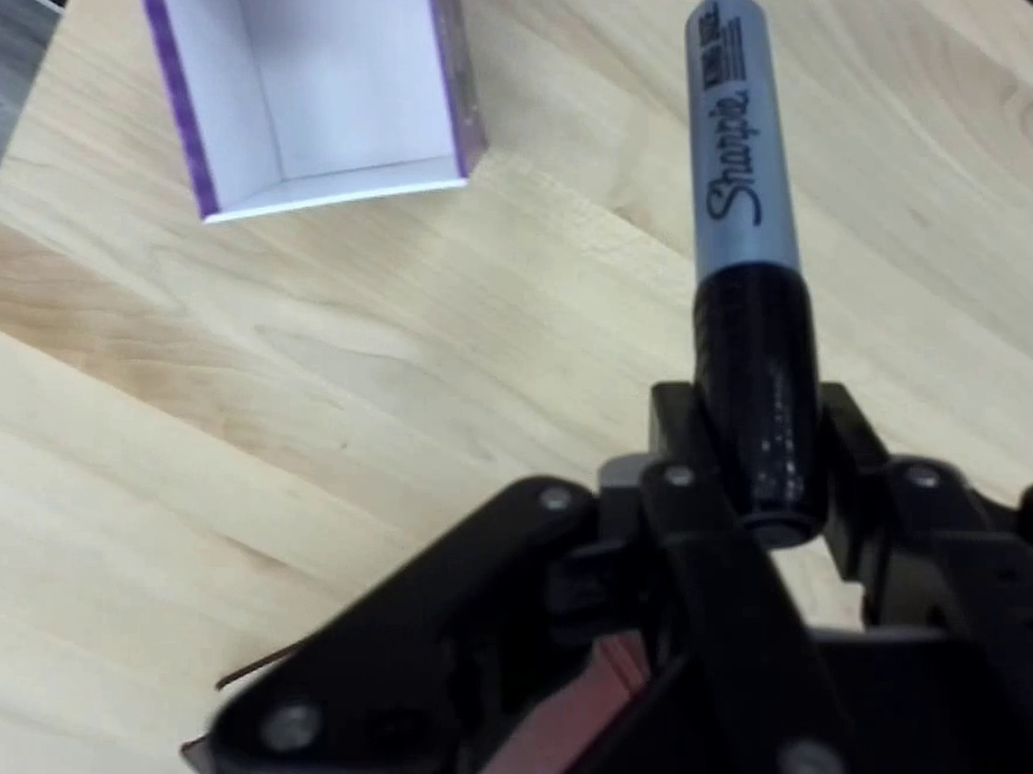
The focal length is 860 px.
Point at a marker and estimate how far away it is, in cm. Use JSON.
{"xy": [747, 247], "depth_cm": 16.6}
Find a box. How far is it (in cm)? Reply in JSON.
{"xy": [344, 64], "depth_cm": 31.8}
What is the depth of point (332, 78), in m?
0.320
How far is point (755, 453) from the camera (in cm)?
14.1
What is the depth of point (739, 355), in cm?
15.2
